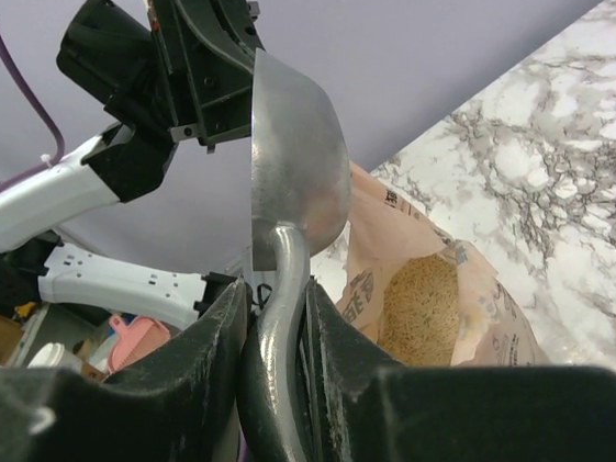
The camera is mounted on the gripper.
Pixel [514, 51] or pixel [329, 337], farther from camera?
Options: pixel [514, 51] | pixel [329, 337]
pixel [514, 51]
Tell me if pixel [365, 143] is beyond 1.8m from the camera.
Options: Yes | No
No
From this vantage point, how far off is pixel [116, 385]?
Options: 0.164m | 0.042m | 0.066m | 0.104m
0.066m
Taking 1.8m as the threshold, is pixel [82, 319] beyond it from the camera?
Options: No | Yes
Yes
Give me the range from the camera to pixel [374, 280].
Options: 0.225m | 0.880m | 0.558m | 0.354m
0.354m
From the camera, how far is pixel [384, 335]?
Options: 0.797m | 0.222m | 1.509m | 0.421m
0.421m
